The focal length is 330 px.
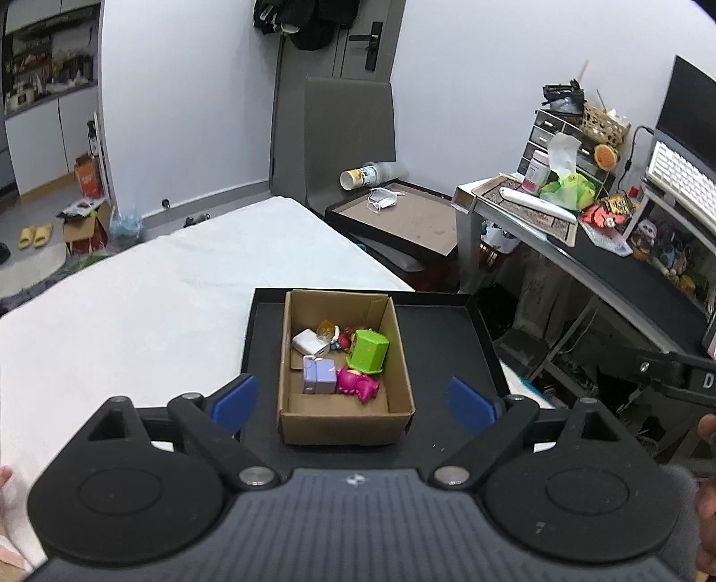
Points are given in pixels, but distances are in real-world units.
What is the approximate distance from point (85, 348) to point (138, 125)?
3.857ft

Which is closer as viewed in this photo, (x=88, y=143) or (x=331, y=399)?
(x=331, y=399)

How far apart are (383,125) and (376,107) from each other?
0.07 meters

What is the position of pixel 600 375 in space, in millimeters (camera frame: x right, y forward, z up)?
(679, 719, -212)

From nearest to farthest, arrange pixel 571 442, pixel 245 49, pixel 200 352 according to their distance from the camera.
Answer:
pixel 571 442, pixel 200 352, pixel 245 49

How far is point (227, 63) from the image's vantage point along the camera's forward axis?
1173mm

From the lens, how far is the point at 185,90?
1.13 metres

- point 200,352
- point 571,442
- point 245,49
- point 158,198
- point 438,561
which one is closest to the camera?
point 438,561

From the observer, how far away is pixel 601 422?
74 mm

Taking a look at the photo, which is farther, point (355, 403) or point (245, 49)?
point (245, 49)

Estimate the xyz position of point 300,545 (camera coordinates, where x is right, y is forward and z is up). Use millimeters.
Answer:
(-8, 41, -38)

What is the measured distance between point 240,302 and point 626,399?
93.6 cm

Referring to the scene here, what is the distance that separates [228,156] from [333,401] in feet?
4.96

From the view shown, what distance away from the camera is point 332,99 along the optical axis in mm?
846

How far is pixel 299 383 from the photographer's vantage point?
448mm

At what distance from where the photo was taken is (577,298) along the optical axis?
69.0cm

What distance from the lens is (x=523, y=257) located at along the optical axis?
0.81 m

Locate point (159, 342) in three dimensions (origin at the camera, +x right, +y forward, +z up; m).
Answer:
(-0.315, 0.466, -0.071)

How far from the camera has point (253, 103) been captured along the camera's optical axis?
141.2 cm

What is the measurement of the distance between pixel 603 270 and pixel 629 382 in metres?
0.49

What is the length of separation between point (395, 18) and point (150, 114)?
1.08 metres

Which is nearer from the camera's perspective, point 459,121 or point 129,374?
point 129,374

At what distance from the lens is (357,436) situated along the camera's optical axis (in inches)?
14.35
